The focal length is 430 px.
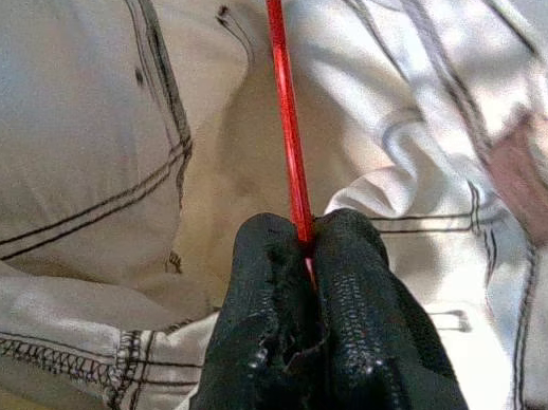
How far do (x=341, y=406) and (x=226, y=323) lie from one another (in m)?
0.020

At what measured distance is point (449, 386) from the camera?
0.058m

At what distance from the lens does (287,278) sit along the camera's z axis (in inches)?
2.75

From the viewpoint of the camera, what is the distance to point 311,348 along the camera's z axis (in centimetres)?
6.2

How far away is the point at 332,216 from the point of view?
94 millimetres

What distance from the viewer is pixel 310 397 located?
0.060m

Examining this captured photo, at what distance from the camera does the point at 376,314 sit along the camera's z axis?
0.061 m

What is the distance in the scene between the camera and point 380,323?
60 mm

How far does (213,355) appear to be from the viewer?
2.49 inches

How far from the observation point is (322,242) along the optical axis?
0.081 meters

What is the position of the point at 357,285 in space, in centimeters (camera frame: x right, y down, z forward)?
(1.3, 1.3, 6.6)

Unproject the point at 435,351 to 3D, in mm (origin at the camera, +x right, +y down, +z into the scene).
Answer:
(23, 21, 62)

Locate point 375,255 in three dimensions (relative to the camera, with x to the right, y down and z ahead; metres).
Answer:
(0.018, 0.009, 0.076)
